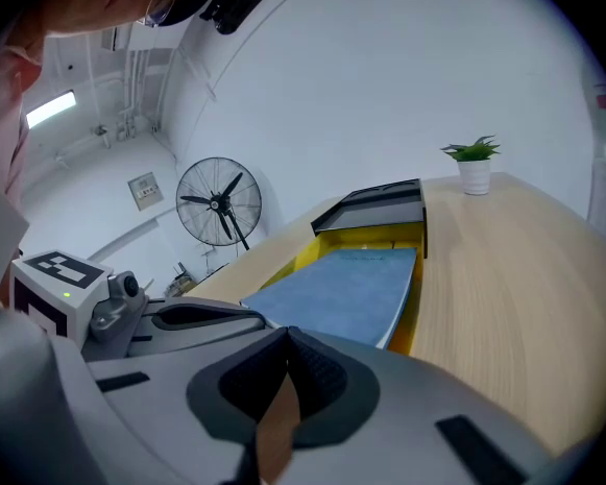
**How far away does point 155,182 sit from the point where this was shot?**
About 1870 mm.

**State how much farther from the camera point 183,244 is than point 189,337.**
My estimate is 2159 mm.

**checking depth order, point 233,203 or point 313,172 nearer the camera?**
Point 313,172 is closer.

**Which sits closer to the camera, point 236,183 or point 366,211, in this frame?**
Closer: point 366,211

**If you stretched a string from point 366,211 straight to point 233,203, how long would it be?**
approx 1204 mm

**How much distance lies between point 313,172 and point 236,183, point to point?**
Estimated: 615 mm.

